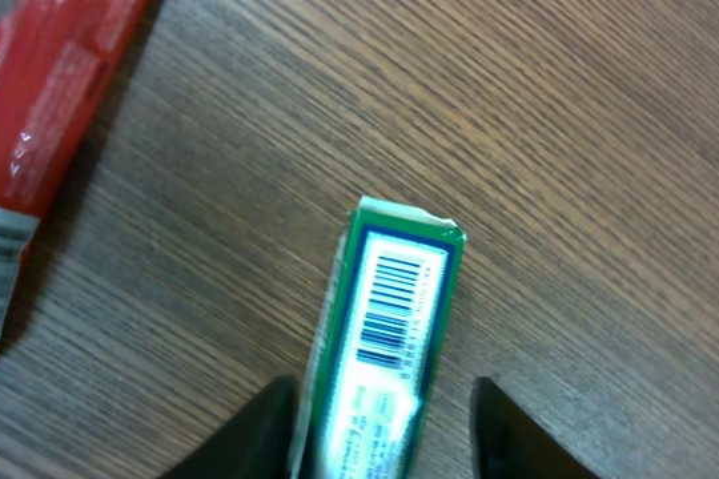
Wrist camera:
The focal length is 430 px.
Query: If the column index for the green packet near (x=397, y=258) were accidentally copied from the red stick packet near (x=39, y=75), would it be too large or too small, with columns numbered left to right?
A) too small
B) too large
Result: A
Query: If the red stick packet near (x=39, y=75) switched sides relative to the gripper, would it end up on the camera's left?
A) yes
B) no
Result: B
